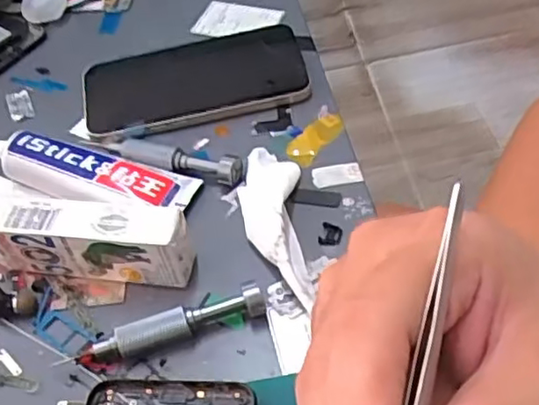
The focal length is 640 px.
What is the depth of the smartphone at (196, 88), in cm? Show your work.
Opposite edges: (83, 108), (304, 59)
Physical size parallel to the image plane: about 14.9 cm
Apparent size = sqrt((304 - 83)^2 + (108 - 59)^2) = 226 px
Depth = focal length * physical size / apparent size = 640 * 14.9 / 226 = 42.2 cm
